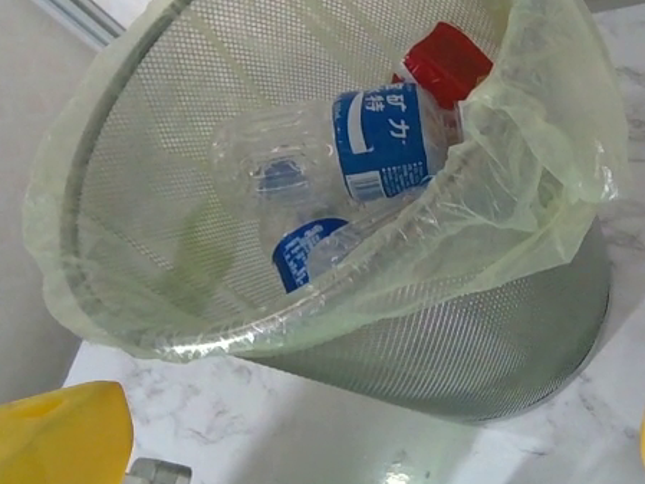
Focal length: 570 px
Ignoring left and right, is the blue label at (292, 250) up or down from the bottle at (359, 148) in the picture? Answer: Down
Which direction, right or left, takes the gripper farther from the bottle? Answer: Right
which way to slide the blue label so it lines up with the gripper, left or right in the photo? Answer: Right
